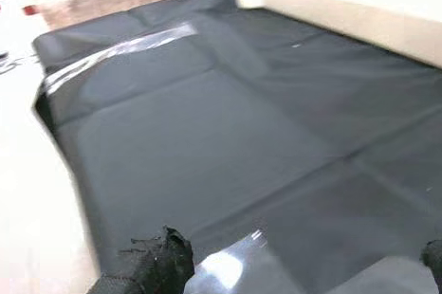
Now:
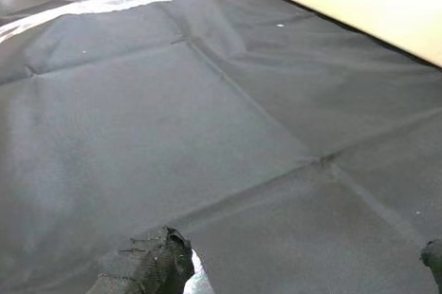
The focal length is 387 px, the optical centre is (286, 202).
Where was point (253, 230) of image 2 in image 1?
[297, 217]
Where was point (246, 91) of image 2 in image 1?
[274, 106]
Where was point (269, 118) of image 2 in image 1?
[297, 127]
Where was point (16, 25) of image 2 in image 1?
[69, 69]
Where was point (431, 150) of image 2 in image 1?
[438, 140]
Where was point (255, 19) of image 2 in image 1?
[273, 42]
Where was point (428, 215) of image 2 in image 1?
[439, 193]
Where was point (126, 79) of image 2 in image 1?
[171, 106]
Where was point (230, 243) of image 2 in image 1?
[279, 228]
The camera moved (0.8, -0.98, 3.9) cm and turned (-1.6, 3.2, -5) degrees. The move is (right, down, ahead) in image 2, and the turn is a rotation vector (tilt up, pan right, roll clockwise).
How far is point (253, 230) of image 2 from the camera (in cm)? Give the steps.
Match in image 1: (297, 217)
Lens distortion: small
With the camera's turn undone = (297, 217) rotated by (1.6, -3.2, 5) degrees = (275, 206)
Parallax in y = 206 - 230 = -24 px
Pixels from centre = 206 - 202 = 4 px
Depth = (focal length * move down - pixels from centre * move ahead) / parallax = (387 * (-0.98) - 4 * 3.9) / (-24) = (-379.26 - 15.6) / (-24) = -394.86 / (-24) = 16.5 cm
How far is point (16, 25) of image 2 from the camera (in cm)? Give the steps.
Match in image 1: (69, 69)
Lens distortion: small
With the camera's turn undone = (69, 69) rotated by (1.6, -3.2, 5) degrees = (51, 32)
Parallax in x = 51 - 16 = 35 px
Pixels from centre = 51 - 286 = -235 px
Depth = (focal length * move right - pixels from centre * move ahead) / parallax = (387 * 0.8 - (-235) * 3.9) / 35 = (309.6 - (-916.5)) / 35 = 1226.1 / 35 = 35.0 cm
